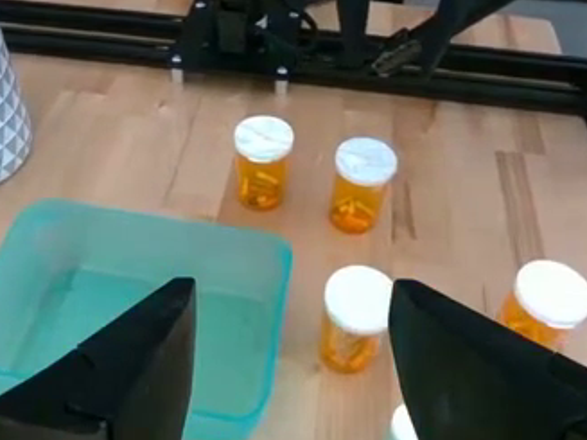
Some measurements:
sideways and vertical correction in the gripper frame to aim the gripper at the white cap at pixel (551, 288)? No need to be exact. 18 cm to the right, 11 cm down
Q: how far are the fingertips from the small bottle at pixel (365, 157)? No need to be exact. Around 34 cm
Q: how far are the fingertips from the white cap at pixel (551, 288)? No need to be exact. Around 31 cm
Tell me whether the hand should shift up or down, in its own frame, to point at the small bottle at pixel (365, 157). Down
